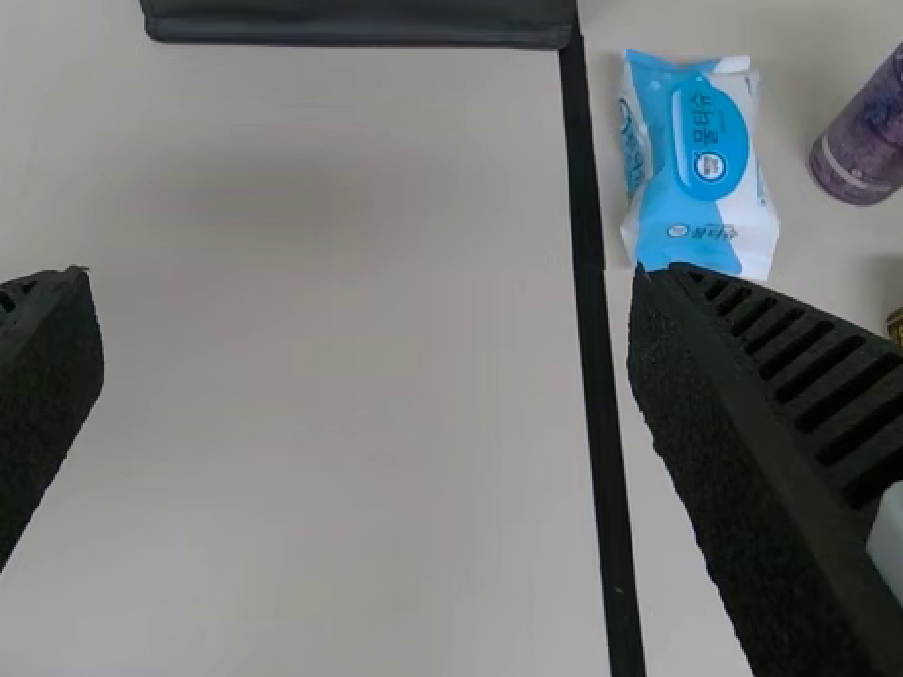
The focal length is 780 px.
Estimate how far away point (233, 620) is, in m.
0.39
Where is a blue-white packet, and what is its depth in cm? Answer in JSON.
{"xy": [701, 207], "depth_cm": 43.6}
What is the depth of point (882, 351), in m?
0.08
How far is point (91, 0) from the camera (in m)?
0.55
